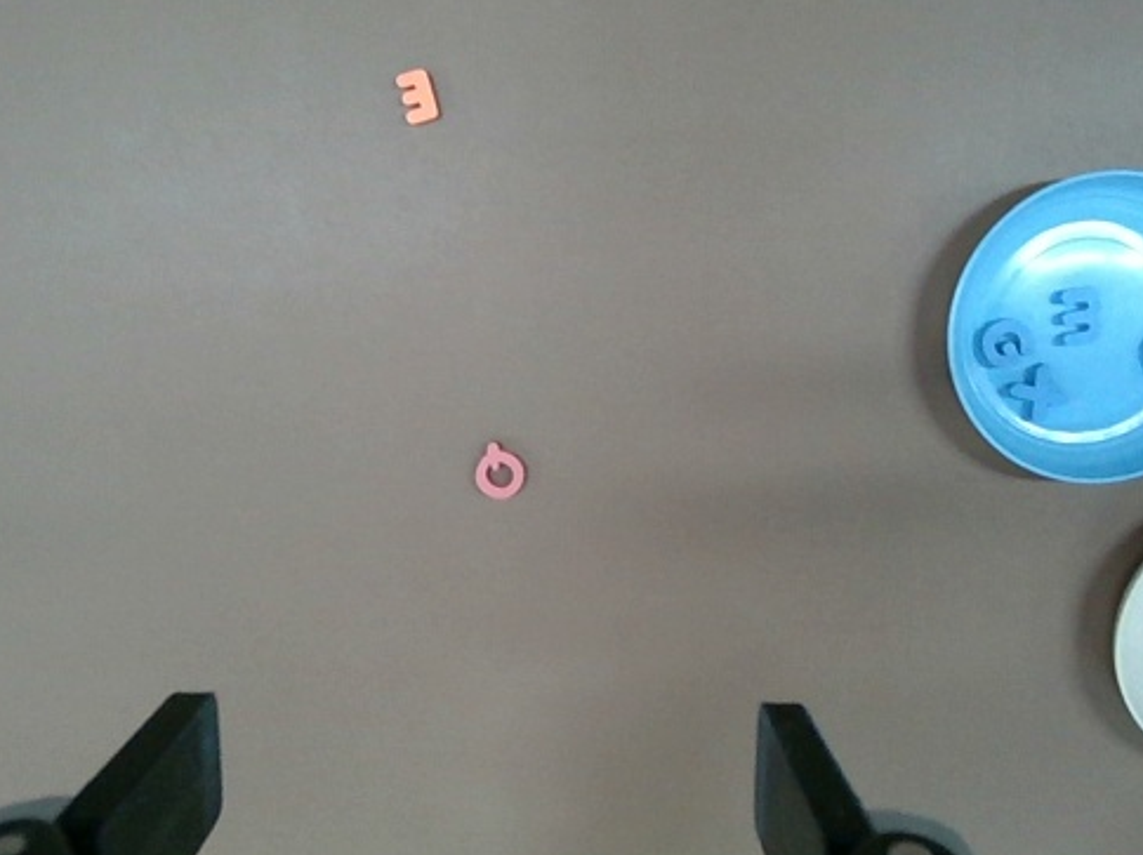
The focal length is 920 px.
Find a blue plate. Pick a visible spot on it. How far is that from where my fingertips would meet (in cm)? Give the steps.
Where the fingertips would meet: pixel (489, 746), depth ~ 16.4 cm
Blue plate: pixel (1108, 321), depth ~ 59.4 cm
Ahead = object depth - fingertip depth = 59.4 - 16.4 = 43.0 cm
Right of the fingertips ~ 37.9 cm
Down from the fingertips ~ -11.4 cm
Total distance = sqrt(ahead**2 + right**2 + down**2) = sqrt(43.0**2 + 37.9**2 + (-11.4)**2) = 58.4 cm
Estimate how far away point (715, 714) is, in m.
0.65
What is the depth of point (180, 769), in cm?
13.7
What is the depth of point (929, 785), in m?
0.65
